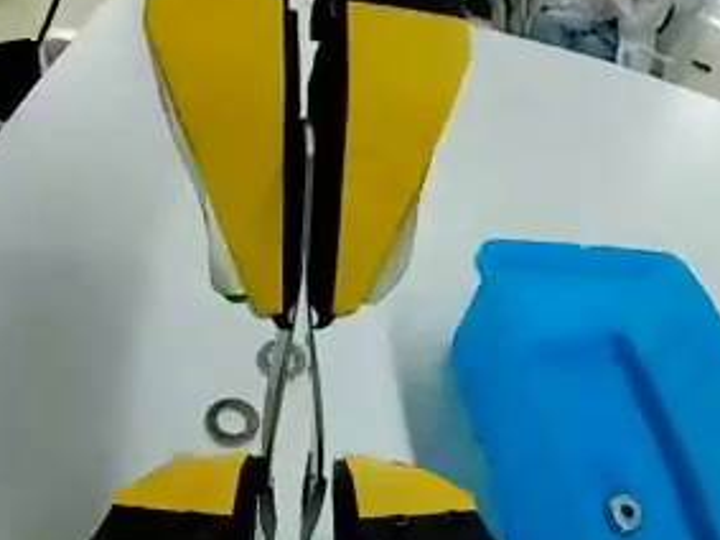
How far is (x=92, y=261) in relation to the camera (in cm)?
22.0

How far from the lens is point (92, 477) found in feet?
0.500

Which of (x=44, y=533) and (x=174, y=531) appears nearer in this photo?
(x=174, y=531)

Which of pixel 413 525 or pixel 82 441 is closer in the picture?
pixel 413 525

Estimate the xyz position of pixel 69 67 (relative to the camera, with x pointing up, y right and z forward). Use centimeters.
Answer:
(15.2, -22.0, 34.7)

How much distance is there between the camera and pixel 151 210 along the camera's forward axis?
9.96 inches

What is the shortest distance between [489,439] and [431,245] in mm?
120

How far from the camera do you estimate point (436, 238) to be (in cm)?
29.0

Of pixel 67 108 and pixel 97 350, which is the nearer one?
pixel 97 350

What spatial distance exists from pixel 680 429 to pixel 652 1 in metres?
2.212

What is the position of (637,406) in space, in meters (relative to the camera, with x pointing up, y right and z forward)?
(-0.067, 0.133, 0.228)

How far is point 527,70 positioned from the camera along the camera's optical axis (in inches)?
21.87

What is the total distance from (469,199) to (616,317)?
0.391 feet

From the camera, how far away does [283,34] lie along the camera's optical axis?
0.071 metres

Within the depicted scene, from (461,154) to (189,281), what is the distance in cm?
22.1

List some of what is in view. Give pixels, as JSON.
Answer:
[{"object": "tweezers", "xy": [316, 416]}]

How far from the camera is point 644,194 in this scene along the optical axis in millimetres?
396

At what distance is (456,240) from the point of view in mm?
292
